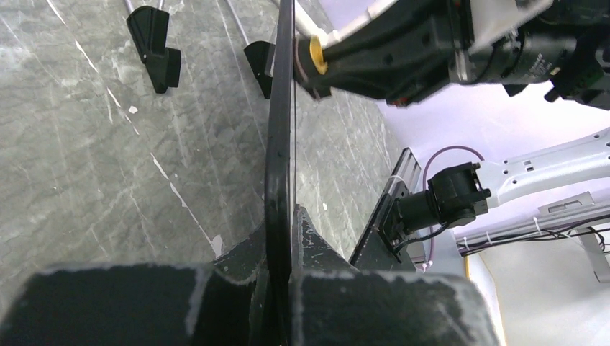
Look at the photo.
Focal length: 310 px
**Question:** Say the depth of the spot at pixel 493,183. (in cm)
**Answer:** 45.7 cm

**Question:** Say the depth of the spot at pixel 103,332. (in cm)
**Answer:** 3.0 cm

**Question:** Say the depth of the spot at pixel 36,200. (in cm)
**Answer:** 17.6 cm

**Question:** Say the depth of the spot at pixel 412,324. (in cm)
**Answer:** 3.1 cm

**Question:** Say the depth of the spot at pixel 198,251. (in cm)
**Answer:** 24.2 cm

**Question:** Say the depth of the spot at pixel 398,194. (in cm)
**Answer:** 59.6 cm

